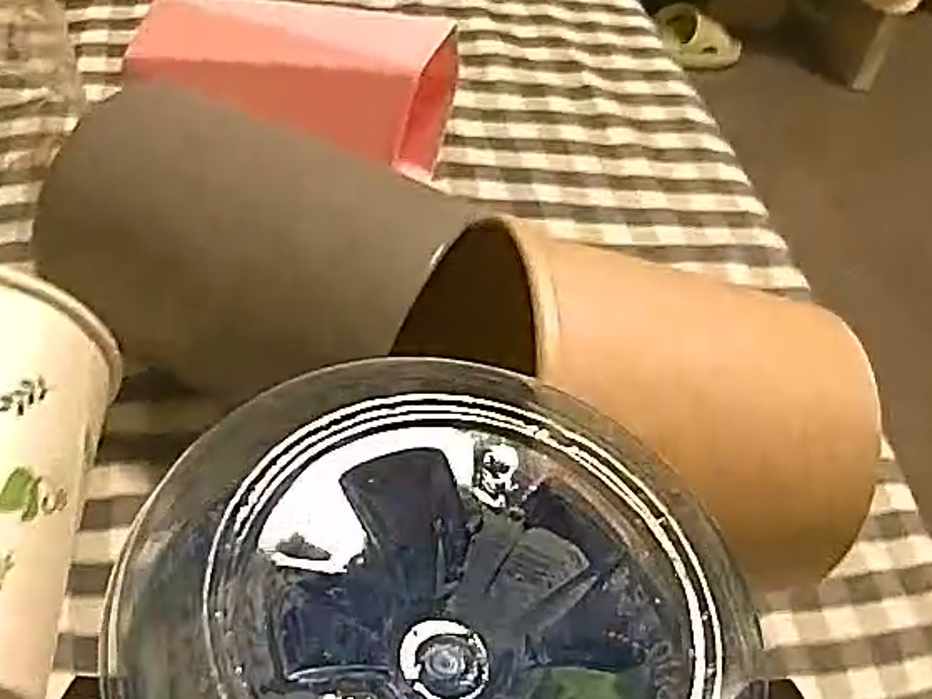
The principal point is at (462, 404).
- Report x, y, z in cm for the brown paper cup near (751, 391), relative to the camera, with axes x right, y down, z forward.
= (6.6, -0.8, 20.4)
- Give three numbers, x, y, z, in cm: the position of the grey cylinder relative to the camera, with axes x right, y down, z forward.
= (-4.3, -3.9, 22.5)
